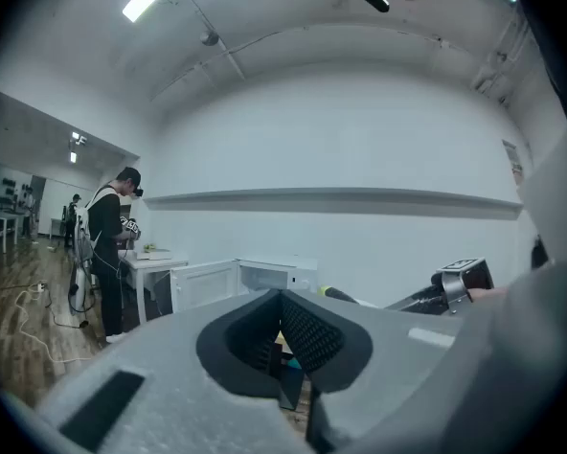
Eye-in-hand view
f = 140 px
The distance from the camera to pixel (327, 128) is 3.3 feet.
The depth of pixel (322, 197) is 3.8 feet.
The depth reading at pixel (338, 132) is 3.2 feet.
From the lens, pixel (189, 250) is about 4.7 feet away.
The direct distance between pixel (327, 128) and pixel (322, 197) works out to 1.9 feet.
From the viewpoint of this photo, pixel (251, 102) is 4.0 feet away.
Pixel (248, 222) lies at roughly 4.2 feet from the camera.
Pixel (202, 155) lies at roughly 4.3 feet from the camera.
